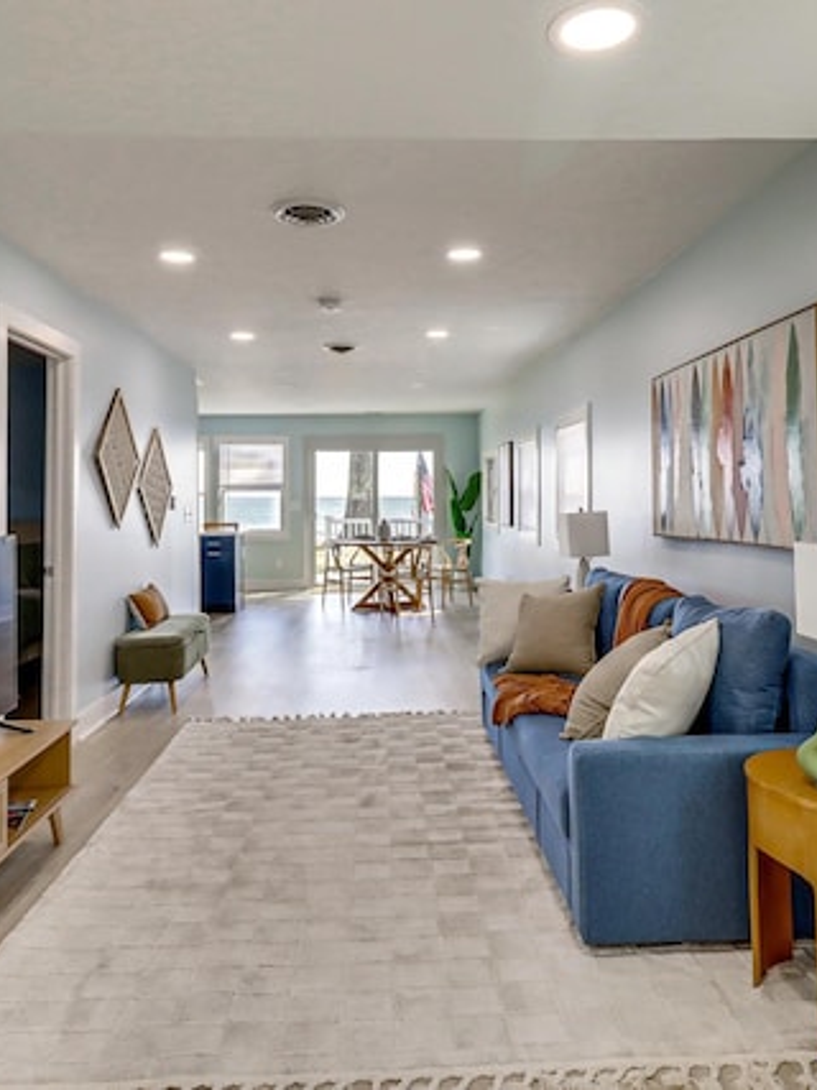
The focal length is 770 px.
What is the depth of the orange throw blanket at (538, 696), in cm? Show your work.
Edges: (493, 697), (573, 697)
Real size ~ 33.5 cm
Apparent size = 573 - 493 = 80 px
Depth = focal length * real size / apparent size = 770 * 33.5 / 80 = 322.4 cm
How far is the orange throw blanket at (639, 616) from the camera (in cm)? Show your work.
Edges: (611, 647), (673, 586)
Real size ~ 38.4 cm
Apparent size = sqrt((673 - 611)**2 + (647 - 586)**2) = 87 px
Depth = focal length * real size / apparent size = 770 * 38.4 / 87 = 339.9 cm
